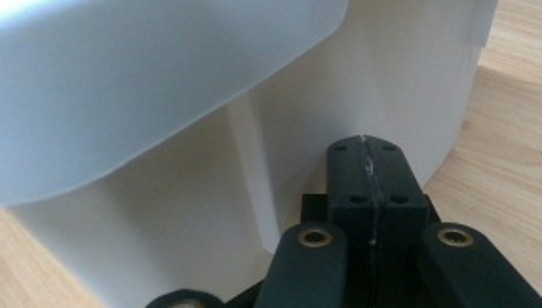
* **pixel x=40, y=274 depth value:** 0.175 m
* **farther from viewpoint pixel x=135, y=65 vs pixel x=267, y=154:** pixel x=267, y=154
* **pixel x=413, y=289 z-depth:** 0.078 m
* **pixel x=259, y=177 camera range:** 0.087 m
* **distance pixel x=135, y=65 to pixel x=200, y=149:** 0.023 m
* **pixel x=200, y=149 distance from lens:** 0.074 m
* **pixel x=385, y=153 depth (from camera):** 0.096 m
